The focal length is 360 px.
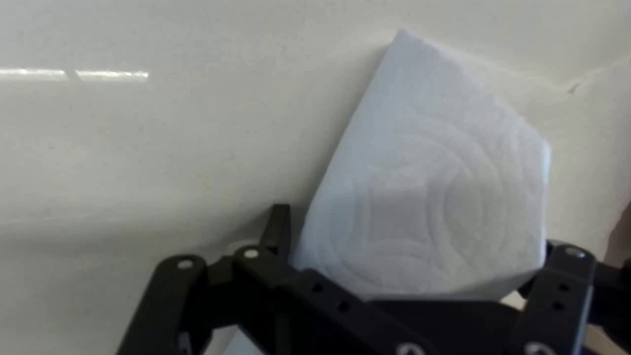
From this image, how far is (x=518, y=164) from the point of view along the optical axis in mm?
126

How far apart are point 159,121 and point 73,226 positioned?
51 millimetres

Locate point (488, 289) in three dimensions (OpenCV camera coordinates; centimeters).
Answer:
(5.7, 3.7, 12.1)

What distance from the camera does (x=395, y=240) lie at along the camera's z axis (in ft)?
0.420

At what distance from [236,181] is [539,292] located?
0.107 metres

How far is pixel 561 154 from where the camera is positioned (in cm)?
19.5

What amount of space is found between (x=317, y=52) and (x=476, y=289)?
0.100 metres

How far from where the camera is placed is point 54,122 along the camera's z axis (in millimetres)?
118

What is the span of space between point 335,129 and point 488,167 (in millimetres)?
59

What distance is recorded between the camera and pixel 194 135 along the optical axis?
133mm

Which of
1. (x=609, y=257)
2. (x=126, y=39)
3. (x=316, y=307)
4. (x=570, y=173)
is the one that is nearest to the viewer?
(x=316, y=307)

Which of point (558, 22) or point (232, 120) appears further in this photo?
point (558, 22)

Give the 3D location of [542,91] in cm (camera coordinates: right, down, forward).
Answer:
(10.8, -4.2, 17.4)

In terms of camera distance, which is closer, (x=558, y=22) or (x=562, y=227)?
(x=558, y=22)

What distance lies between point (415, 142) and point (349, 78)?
3.6 centimetres

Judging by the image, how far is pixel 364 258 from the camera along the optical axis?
128mm

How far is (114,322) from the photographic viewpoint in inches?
6.02

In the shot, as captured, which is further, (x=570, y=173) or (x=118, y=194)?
(x=570, y=173)

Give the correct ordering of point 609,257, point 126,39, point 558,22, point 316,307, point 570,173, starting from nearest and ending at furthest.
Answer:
point 316,307 < point 126,39 < point 558,22 < point 570,173 < point 609,257

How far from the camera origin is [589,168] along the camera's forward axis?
20.6cm

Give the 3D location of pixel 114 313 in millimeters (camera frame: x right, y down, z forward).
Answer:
(-85, 56, 151)

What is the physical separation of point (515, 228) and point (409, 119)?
0.053 m

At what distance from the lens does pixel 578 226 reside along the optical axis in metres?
0.222
